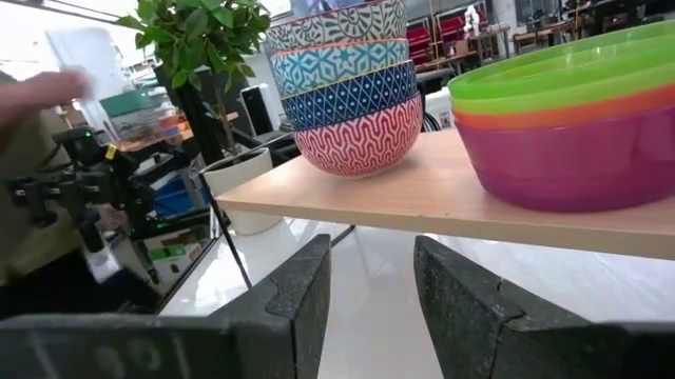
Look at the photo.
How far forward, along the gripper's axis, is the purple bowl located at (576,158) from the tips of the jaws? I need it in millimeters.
Close to 57 millimeters.
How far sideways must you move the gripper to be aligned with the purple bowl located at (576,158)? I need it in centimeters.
9.9 centimeters to the right, roughly.
